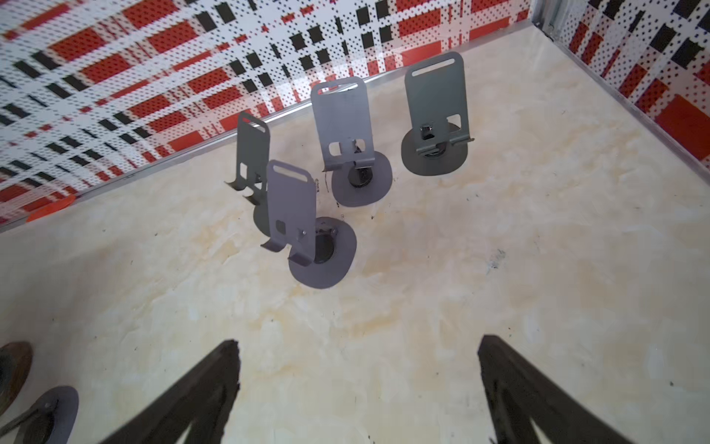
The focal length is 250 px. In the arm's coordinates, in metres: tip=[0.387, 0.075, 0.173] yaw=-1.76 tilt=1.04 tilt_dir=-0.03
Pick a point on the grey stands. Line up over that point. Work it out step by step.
Grey stands: pixel (342, 115)
Going straight down, the gripper lands at: (403, 372)
Offset right in the image ~ -0.031 m
Offset up in the image ~ 0.212 m
Image right, in the arm's axes = (cos(yaw), sin(yaw)) = (cos(-1.76), sin(-1.76)) = (-0.188, -0.982)
Image up, in the arm's axes = (-sin(yaw), cos(yaw)) = (0.982, -0.188)
Move = offset right * image right + offset up * image up = -0.031 * (-0.188, -0.982) + 0.212 * (0.982, -0.188) = (0.214, -0.009) m
Target = tip + move = (0.387, 0.075) + (0.214, -0.009) = (0.601, 0.066) m
Length of the move = sqrt(0.214**2 + (-0.009)**2) = 0.214 m
Lined up before moving (within 0.02 m)? 0.214 >= 0.02, so no
